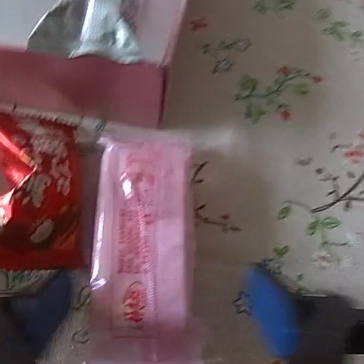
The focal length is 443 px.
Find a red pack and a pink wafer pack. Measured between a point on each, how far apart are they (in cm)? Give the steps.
Red pack: at (31, 196), depth ≈ 15.3 cm
Pink wafer pack: at (144, 232), depth ≈ 15.5 cm
Difference across the image ≈ 4.2 cm
Depth difference = 15.5 - 15.3 = 0.2 cm
Distance = sqrt(difference across the image^2 + depth difference^2) = sqrt(4.2^2 + 0.2^2) = 4.2 cm
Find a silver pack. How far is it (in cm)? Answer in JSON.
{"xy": [97, 7], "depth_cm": 16.5}
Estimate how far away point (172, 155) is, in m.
0.171
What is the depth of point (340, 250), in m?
0.177
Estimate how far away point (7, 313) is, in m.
0.085
